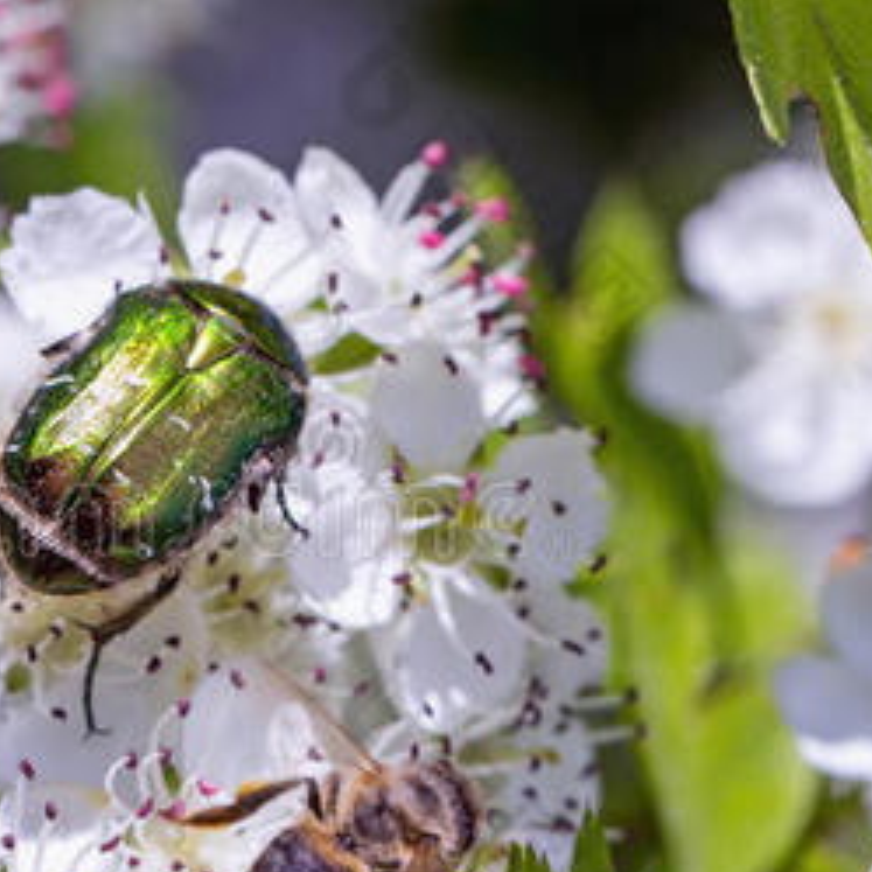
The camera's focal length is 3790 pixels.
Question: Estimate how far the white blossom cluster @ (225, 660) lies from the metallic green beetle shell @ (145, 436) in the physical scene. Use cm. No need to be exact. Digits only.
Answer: 1

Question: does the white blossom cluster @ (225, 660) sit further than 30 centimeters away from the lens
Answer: no

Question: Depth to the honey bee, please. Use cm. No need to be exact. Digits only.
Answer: 16

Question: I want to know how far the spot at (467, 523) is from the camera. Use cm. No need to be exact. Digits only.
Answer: 17

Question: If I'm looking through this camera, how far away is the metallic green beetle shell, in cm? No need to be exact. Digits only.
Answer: 16

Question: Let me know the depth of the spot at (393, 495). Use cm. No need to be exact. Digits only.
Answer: 17

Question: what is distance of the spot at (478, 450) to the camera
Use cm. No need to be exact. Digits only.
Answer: 17

